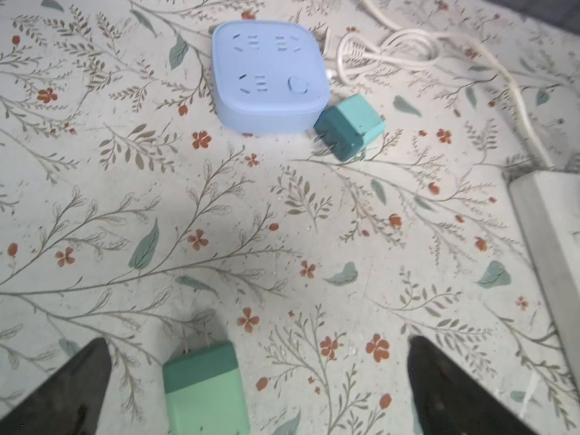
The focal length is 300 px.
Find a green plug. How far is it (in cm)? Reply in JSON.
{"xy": [204, 393], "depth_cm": 16.4}
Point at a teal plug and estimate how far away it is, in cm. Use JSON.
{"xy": [349, 127], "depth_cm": 24.9}
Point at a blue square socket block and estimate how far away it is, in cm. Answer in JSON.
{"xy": [267, 76], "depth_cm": 25.1}
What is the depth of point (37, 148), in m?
0.228
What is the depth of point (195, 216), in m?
0.227
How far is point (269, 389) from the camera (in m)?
0.192
